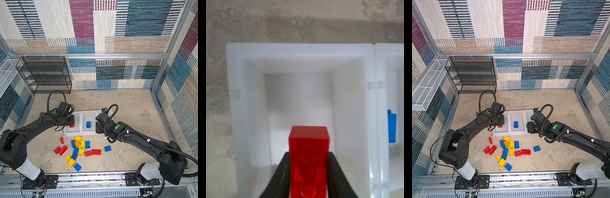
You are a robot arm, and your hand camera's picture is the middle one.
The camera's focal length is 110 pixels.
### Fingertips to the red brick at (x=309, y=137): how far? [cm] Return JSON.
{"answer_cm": 2.9}

